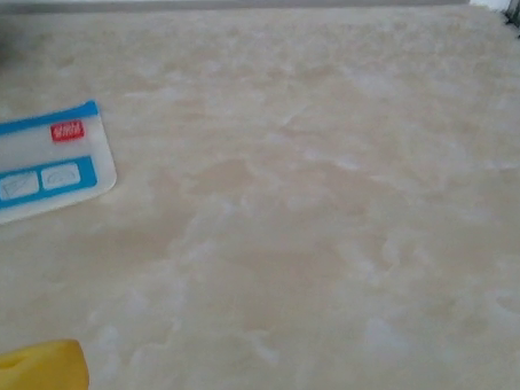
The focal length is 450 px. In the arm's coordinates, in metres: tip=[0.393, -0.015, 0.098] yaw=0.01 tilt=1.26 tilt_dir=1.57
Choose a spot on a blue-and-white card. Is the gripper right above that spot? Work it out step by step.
Blue-and-white card: pixel (16, 171)
Spot straight below the gripper: below the image
Gap right in the image ≈ -0.161 m
Gap up in the image ≈ 0.146 m
Image right, in the arm's axes = (cos(yaw), sin(yaw)) = (cos(0.01), sin(0.01)) = (1.000, 0.010)
Image up, in the arm's axes = (-sin(yaw), cos(yaw)) = (-0.010, 1.000)
Move = gap right * image right + gap up * image up = -0.161 * (1.000, 0.010) + 0.146 * (-0.010, 1.000) = (-0.162, 0.144) m
Target = tip + move = (0.393, -0.015) + (-0.162, 0.144) = (0.231, 0.129) m
Length of the move = sqrt((-0.162)^2 + 0.144^2) = 0.217 m
Lined up (within 0.02 m)? 0.217 >= 0.02, so no
